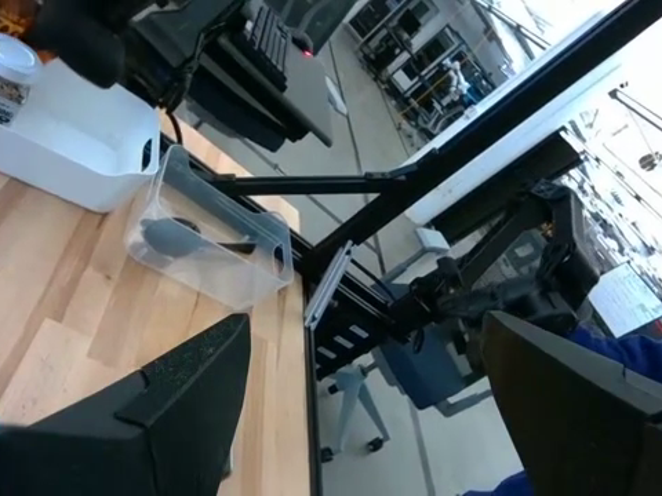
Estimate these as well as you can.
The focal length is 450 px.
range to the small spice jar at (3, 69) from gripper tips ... 0.414 m
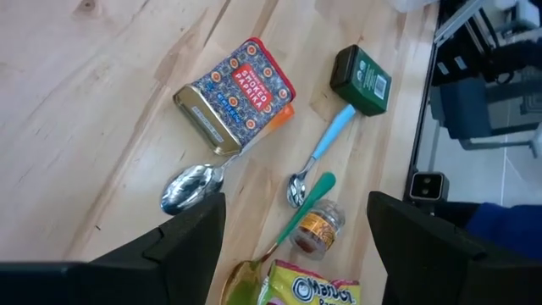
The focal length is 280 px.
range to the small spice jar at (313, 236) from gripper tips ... 0.169 m
